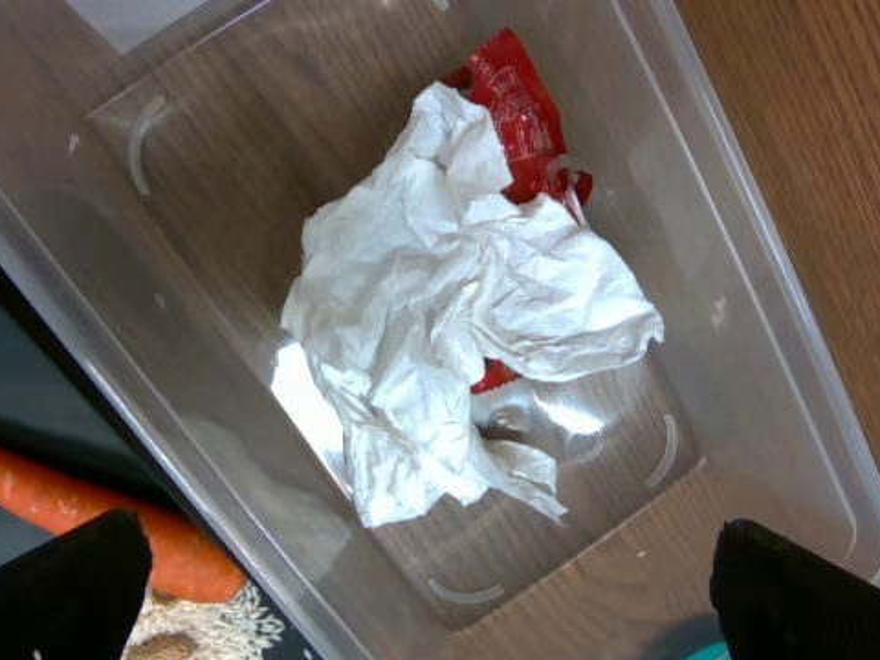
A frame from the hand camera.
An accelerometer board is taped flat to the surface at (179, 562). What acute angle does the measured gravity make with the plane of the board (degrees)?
84
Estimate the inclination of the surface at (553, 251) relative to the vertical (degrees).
84
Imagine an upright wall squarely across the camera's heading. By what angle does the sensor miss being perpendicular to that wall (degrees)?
15
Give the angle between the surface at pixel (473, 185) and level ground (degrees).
28
